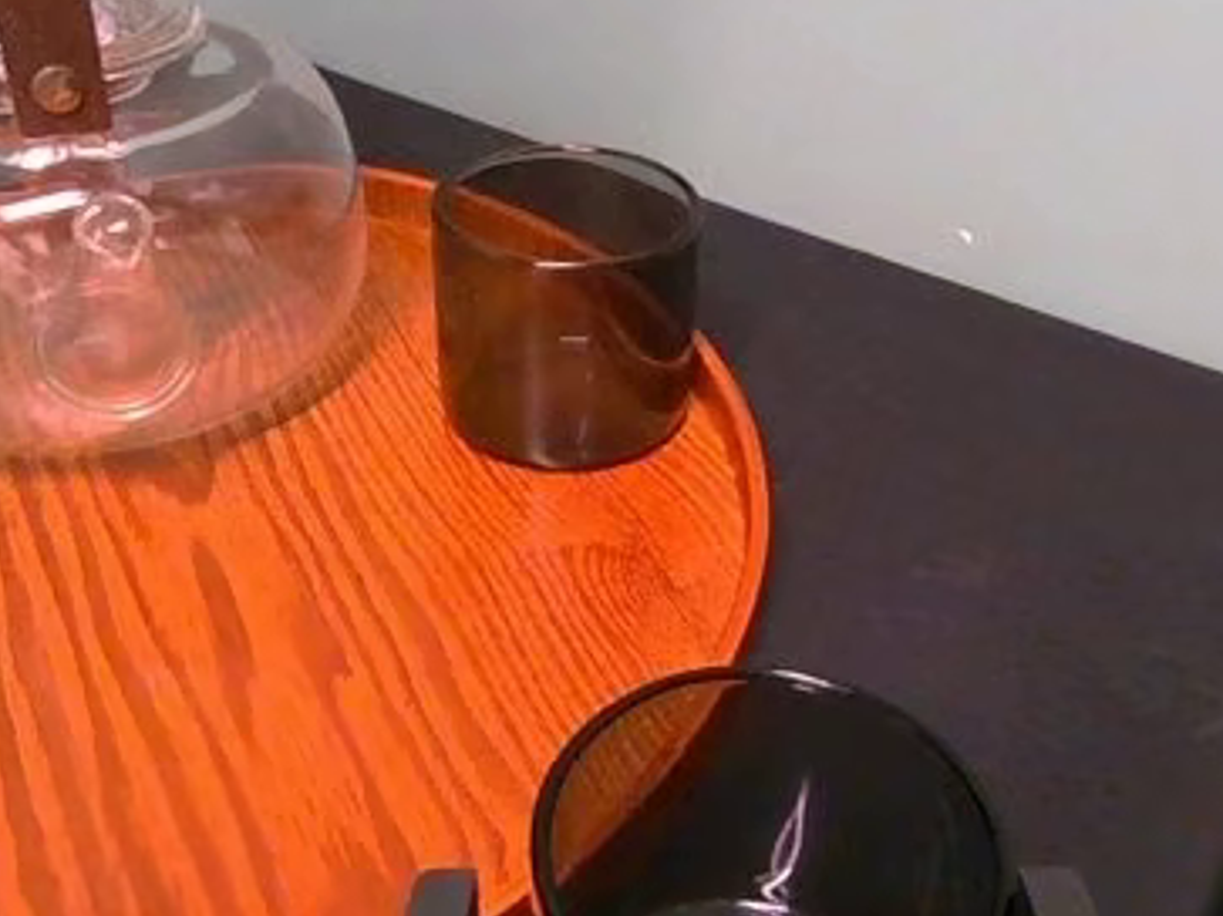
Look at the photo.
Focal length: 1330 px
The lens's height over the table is 19.8 cm.
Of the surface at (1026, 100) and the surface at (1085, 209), the surface at (1085, 209) is lower.
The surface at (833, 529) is 0.0 cm above the table.
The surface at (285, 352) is 2.5 cm above the table.
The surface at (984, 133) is 4.6 cm above the table.
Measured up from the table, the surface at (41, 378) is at 3.5 cm.
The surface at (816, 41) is 6.0 cm above the table.
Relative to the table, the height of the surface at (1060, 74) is 6.9 cm.
